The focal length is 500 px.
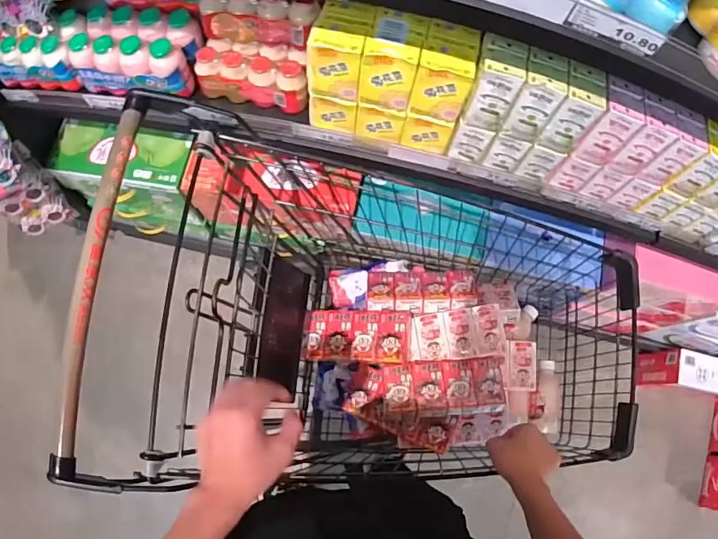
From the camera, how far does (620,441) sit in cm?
61.8

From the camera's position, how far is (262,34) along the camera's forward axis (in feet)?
2.122

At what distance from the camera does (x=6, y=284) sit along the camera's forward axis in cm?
124.3

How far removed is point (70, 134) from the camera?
36.17 inches

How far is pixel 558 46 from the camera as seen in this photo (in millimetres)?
418

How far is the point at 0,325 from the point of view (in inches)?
47.43

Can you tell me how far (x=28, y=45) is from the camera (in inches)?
24.37

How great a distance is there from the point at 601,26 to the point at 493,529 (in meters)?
1.212

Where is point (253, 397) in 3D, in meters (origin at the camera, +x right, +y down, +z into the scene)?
(-0.097, 0.116, 0.442)

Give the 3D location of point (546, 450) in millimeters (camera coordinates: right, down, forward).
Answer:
(229, 221, 559)

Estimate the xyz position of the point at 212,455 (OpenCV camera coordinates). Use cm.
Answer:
(-13.2, 16.2, 41.1)

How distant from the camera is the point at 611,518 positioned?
117.9cm

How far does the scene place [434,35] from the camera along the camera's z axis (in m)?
0.542
